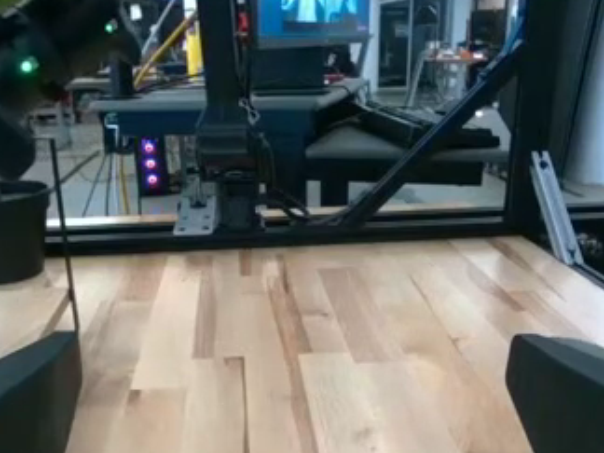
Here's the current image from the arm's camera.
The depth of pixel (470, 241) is 70.7 cm.
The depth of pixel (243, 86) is 69.5 cm.
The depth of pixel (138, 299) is 55.8 cm.
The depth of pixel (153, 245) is 68.0 cm.
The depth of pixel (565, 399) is 9.4 cm.
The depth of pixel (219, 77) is 67.5 cm.
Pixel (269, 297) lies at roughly 56.3 cm from the camera.
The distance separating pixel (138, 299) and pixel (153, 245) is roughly 13.1 cm.
